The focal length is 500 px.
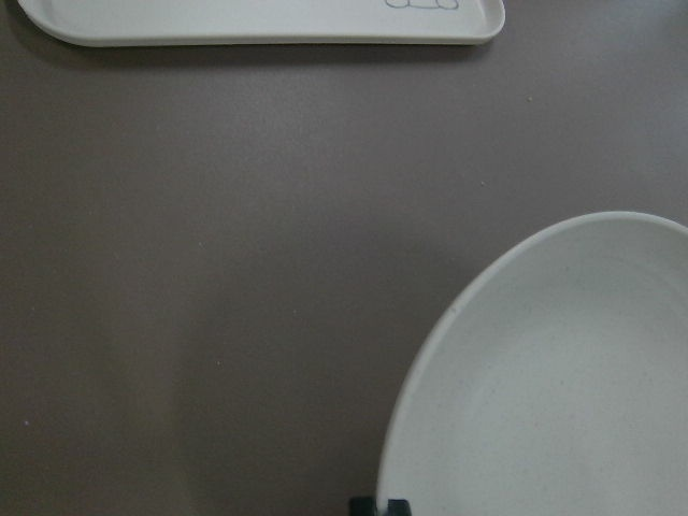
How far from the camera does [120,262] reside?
226 mm

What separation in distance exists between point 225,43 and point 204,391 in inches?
7.38

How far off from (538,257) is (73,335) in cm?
19.1

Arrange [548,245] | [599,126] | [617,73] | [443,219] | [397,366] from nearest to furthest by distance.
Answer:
[548,245] < [397,366] < [443,219] < [599,126] < [617,73]

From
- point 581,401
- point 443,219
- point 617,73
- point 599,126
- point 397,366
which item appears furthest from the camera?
point 617,73

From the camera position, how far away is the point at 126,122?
246 millimetres

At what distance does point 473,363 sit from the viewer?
185 millimetres

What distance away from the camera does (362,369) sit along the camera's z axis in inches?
9.63

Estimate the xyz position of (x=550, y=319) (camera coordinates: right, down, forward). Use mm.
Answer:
(82, 23, 199)

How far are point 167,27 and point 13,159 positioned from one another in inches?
4.08

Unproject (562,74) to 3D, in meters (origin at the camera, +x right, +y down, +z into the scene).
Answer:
(0.157, -0.134, 0.358)

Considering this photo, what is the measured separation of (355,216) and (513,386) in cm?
12.1

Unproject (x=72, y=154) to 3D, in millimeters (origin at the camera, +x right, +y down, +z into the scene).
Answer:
(-127, -50, 233)

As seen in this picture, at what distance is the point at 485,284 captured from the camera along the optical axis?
0.172 m

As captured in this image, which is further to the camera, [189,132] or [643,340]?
[189,132]

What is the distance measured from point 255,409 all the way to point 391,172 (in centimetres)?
14.9

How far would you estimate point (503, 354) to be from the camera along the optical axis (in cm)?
19.2

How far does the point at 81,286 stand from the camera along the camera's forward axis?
21.8cm

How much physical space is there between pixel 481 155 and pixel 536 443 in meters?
0.179

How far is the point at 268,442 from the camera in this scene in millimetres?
222

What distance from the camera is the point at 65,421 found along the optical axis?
20.2 cm

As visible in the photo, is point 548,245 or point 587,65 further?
point 587,65

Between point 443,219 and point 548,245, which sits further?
point 443,219
